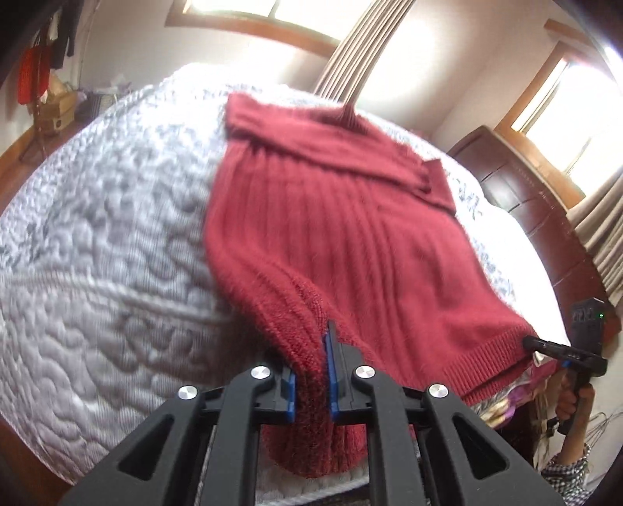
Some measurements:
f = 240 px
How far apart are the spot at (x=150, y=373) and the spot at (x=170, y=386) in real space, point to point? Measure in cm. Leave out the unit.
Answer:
1.7
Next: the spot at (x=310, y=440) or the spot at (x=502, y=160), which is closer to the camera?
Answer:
spot at (x=310, y=440)
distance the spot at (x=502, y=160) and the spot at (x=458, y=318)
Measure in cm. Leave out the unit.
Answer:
187.3
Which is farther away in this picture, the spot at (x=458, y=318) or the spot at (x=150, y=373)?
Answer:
spot at (x=458, y=318)
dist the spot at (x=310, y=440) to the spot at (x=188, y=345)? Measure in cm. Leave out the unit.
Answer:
10.8
